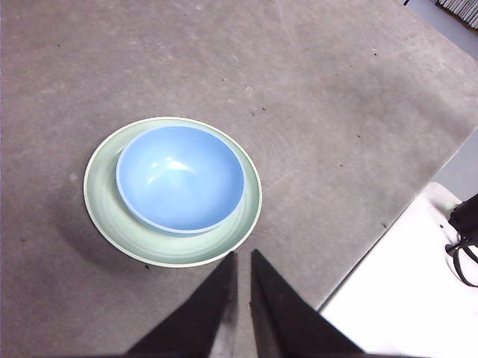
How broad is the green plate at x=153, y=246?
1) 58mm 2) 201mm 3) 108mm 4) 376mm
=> 2) 201mm
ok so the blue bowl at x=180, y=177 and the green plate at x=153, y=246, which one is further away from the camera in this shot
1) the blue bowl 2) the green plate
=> 1) the blue bowl
